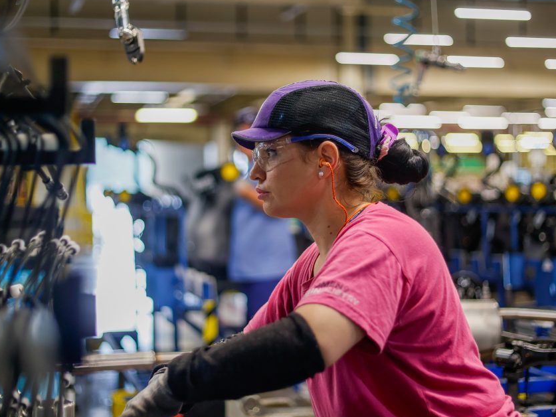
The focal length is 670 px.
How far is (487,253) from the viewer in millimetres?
7706

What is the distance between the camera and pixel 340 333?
3.54ft

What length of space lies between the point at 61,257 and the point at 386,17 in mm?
10710

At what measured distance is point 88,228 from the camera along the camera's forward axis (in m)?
9.26

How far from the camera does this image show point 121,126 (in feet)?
19.2

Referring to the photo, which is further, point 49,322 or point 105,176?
point 105,176

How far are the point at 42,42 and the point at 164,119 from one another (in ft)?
21.9

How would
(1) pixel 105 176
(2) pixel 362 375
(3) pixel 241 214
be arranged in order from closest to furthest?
(2) pixel 362 375, (3) pixel 241 214, (1) pixel 105 176

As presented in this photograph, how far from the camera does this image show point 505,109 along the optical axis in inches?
660

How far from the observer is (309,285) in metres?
1.50

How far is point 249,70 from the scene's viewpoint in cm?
1171

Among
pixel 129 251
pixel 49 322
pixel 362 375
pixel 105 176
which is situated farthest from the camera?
pixel 105 176

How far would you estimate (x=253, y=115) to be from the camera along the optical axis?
15.0 ft

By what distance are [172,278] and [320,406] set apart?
4915 millimetres

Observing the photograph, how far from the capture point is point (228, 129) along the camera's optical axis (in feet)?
54.4

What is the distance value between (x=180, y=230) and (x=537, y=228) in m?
3.93

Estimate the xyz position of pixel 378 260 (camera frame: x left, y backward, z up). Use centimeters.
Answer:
(-18, -116, -9)

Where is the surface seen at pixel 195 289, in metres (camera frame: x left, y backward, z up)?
(0.73, -5.90, -0.72)

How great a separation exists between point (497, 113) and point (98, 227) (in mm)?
11387

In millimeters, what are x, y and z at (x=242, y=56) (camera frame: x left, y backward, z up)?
(619, -11727, 2667)

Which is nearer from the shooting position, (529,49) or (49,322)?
(49,322)

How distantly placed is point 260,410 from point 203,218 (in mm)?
2732

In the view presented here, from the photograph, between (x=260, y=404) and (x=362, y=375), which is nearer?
(x=362, y=375)
